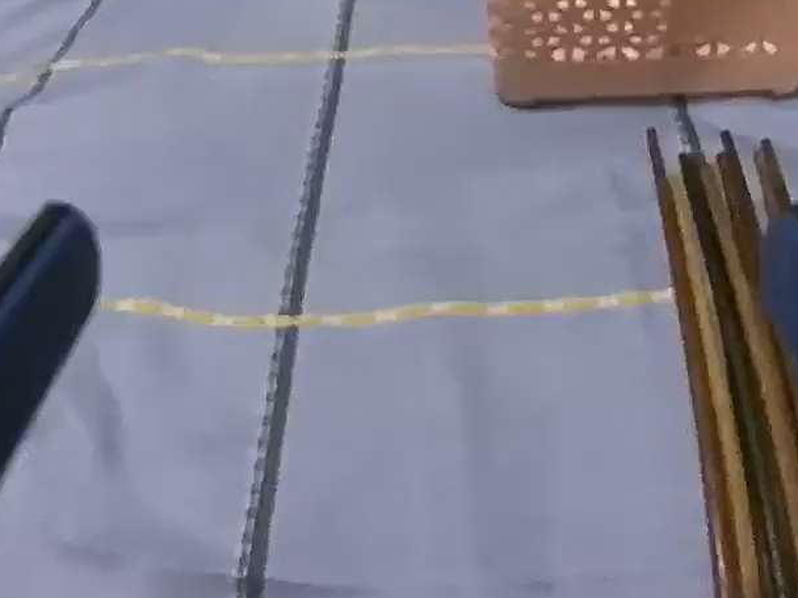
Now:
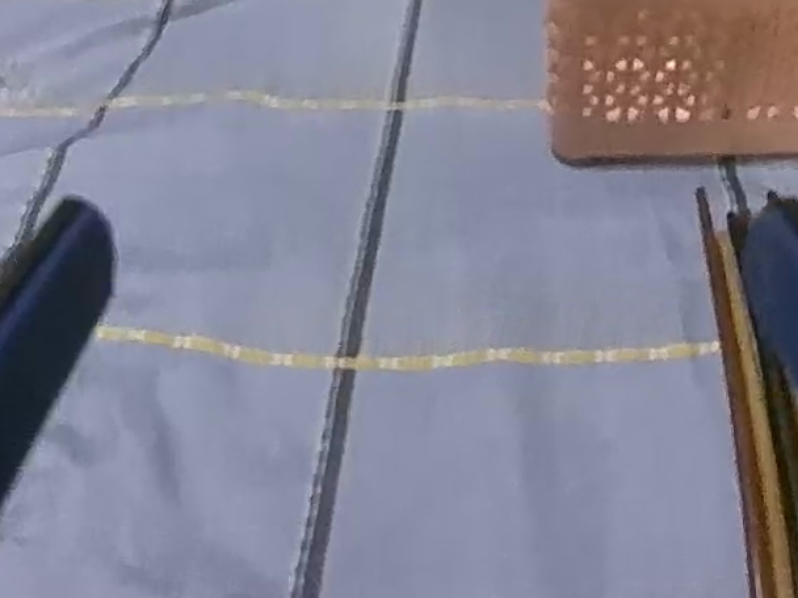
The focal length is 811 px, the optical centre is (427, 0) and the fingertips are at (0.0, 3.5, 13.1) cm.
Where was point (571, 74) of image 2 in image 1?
[512, 15]
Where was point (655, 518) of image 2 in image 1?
[607, 475]
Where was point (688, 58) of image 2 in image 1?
out of view
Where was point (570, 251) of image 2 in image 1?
[516, 197]
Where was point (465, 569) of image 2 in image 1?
[411, 536]
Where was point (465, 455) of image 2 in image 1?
[410, 414]
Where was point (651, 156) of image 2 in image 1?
[598, 97]
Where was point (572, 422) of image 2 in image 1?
[520, 376]
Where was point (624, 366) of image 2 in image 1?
[573, 315]
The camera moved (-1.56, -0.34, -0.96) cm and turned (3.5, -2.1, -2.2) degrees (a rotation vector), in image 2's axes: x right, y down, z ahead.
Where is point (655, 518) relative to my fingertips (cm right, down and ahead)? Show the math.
Same point in image 1: (607, 475)
Lens distortion: too large to triangulate
Estimated depth ≈ 22.2 cm
Right of the camera ≈ 7.6 cm
Down from the camera ≈ 17.3 cm
Offset = (right, down, depth) - fingertips = (7.6, 17.3, 22.2) - (0.0, 3.5, 13.1) = (7.6, 13.8, 9.1) cm
Between the fingers? no
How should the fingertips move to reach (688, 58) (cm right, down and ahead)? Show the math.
Same point in image 1: out of view, so can't triangulate
Estimated depth ≈ 33.9 cm
Right of the camera ≈ 11.3 cm
Down from the camera ≈ 2.5 cm
Offset = (right, down, depth) - fingertips = (11.3, 2.5, 33.9) - (0.0, 3.5, 13.1) = (11.3, -1.0, 20.8) cm
Between the fingers? no
